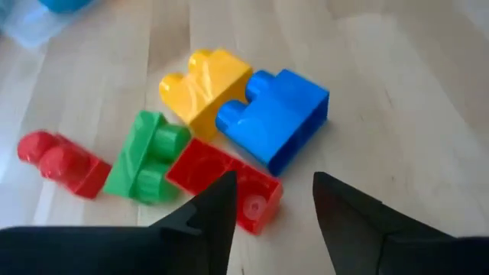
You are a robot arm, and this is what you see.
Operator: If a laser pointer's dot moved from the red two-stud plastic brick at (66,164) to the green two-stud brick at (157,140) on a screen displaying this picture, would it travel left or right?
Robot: Right.
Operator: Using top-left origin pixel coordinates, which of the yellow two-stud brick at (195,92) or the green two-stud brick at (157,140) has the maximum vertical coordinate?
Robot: The green two-stud brick.
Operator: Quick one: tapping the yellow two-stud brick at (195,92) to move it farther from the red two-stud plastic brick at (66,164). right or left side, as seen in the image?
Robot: Left.
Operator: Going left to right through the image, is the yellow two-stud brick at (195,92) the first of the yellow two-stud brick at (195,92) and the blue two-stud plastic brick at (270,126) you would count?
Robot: Yes.
